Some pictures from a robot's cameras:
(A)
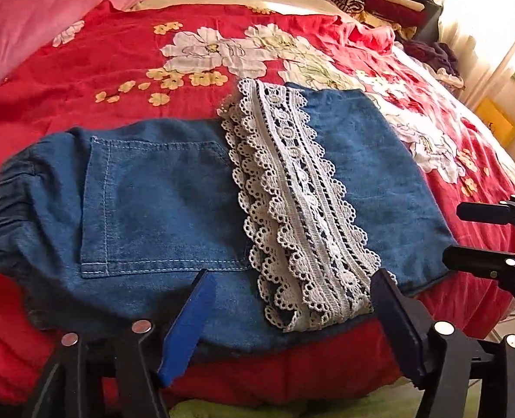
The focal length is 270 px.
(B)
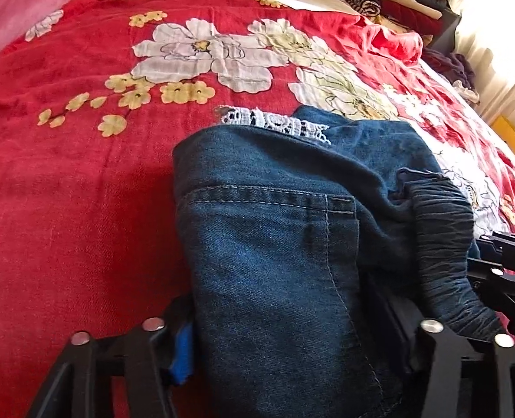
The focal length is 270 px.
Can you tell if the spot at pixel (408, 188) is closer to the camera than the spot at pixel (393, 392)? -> No
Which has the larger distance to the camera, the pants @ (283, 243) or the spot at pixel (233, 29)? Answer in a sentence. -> The farther one is the spot at pixel (233, 29).
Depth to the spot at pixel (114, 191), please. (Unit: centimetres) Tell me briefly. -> Close to 13.3 cm.
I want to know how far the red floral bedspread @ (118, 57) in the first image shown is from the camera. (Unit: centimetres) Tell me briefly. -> Around 27.8 cm.
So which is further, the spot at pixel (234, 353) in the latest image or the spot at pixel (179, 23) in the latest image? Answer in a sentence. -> I'd go with the spot at pixel (179, 23) in the latest image.
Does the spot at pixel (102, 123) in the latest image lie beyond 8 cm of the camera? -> Yes
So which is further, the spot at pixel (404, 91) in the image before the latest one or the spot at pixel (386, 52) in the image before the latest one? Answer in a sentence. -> It would be the spot at pixel (386, 52) in the image before the latest one.
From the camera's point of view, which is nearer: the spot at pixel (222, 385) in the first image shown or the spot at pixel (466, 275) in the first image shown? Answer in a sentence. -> I'd say the spot at pixel (222, 385) in the first image shown.
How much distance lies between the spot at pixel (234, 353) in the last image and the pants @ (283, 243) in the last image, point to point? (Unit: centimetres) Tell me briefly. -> ~4.2 cm
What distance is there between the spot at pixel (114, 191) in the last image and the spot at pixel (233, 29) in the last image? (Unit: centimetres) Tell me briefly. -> Around 28.4 cm.
